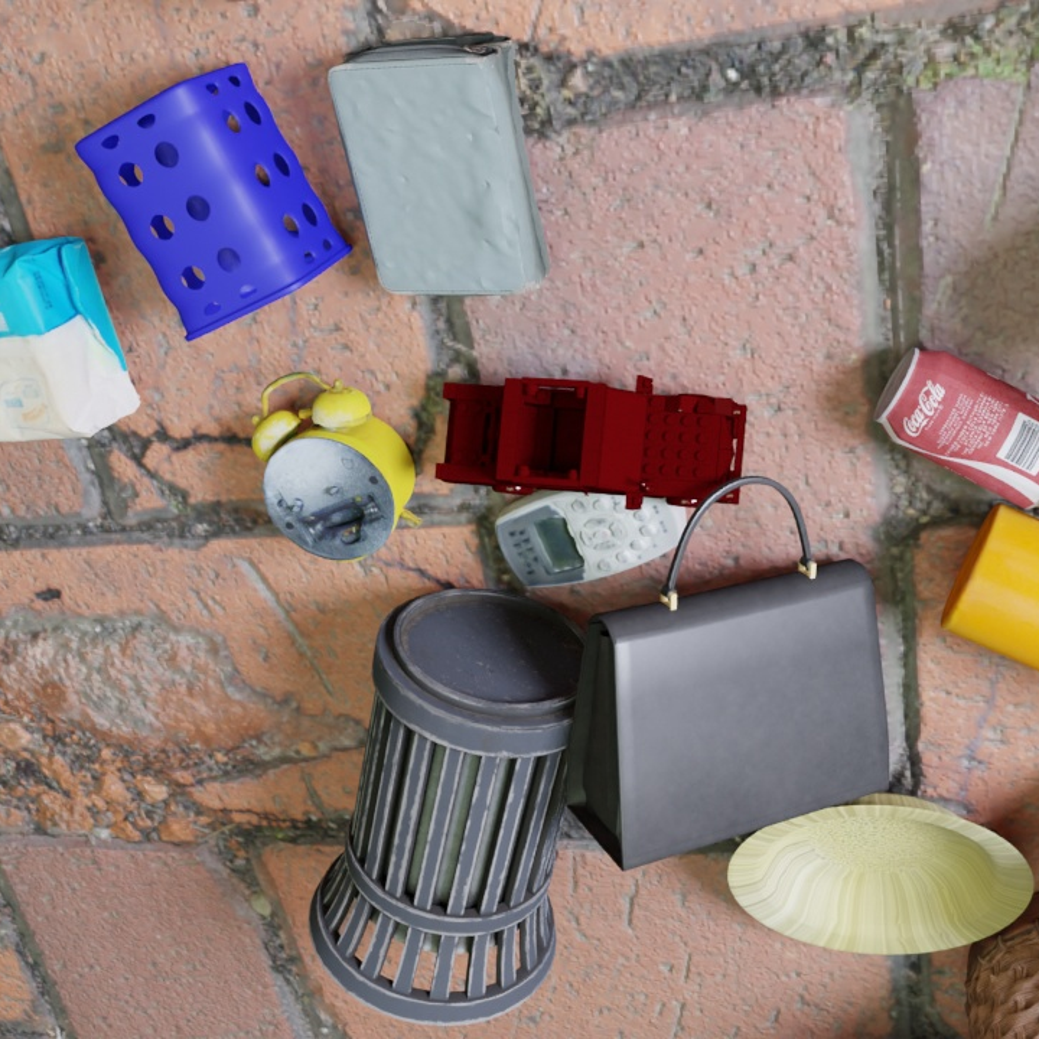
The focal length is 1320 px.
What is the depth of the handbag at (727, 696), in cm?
73.2
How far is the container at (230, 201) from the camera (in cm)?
70.8
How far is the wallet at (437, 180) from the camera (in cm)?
68.8
